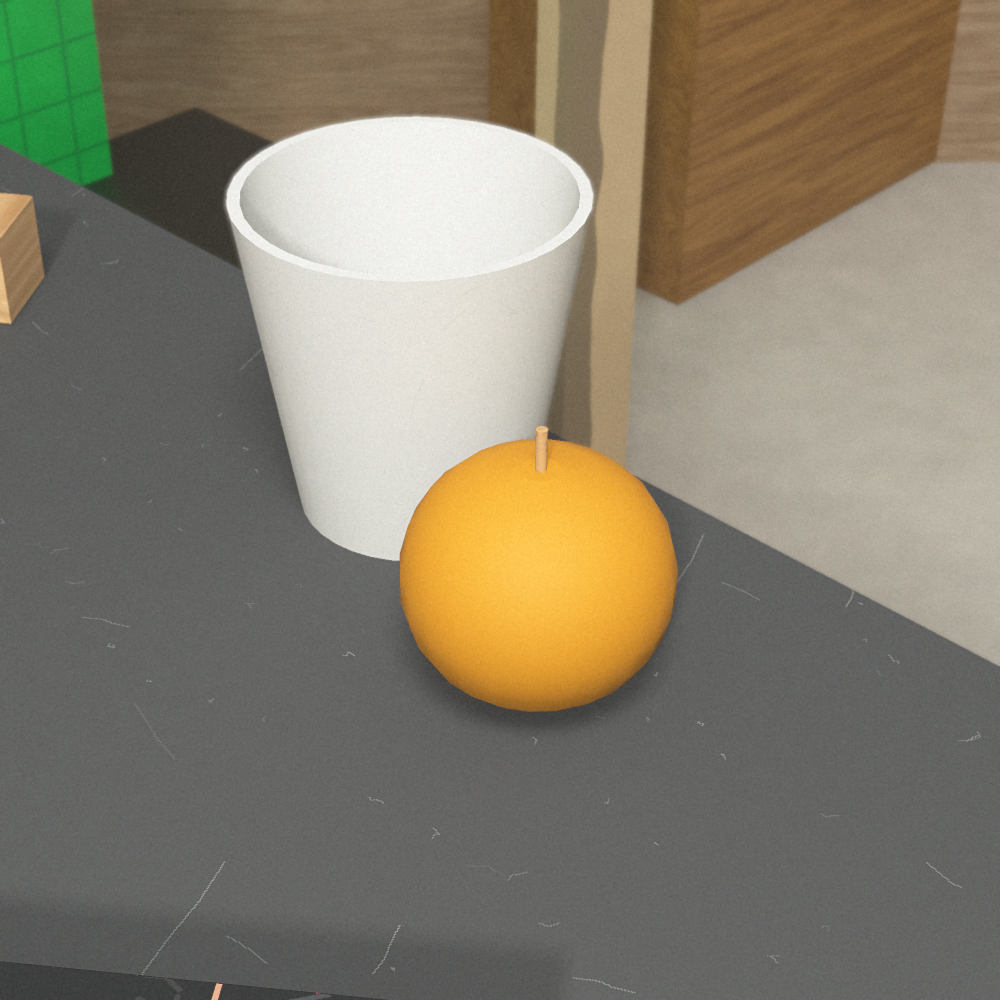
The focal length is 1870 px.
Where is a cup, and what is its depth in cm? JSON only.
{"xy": [406, 341], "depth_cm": 41.4}
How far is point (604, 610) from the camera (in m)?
0.386
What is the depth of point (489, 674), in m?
0.392
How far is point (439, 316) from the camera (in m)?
0.410
